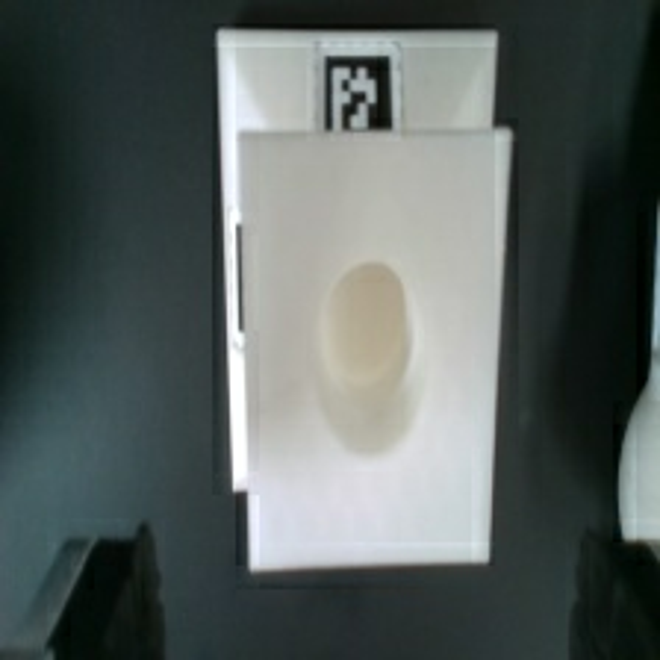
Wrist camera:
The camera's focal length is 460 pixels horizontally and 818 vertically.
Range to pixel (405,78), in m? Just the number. 0.15
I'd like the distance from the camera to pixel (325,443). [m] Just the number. 0.10
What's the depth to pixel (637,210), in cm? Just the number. 16
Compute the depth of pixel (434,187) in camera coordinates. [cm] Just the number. 10
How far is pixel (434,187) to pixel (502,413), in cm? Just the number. 9
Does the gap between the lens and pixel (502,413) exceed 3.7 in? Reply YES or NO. YES
